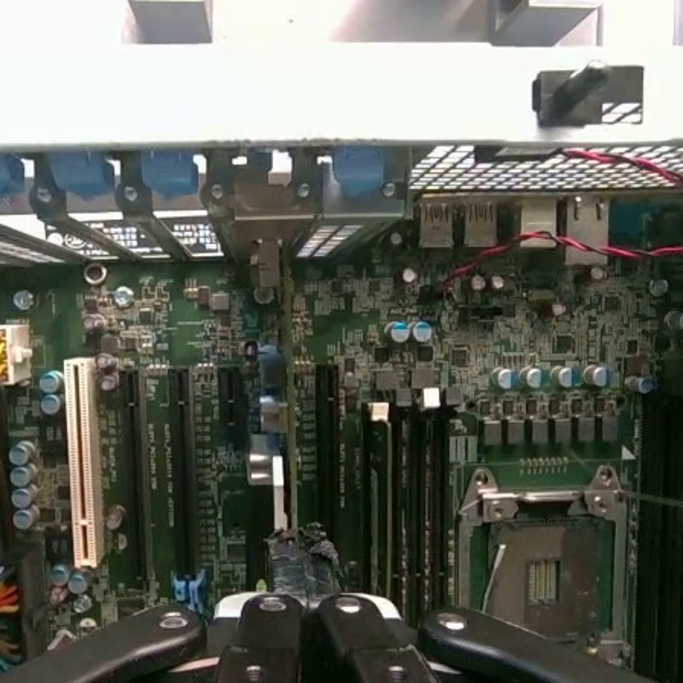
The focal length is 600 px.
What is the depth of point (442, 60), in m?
0.101
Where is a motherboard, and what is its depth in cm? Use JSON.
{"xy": [404, 415], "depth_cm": 25.2}
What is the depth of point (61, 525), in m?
0.258
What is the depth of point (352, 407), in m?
0.257
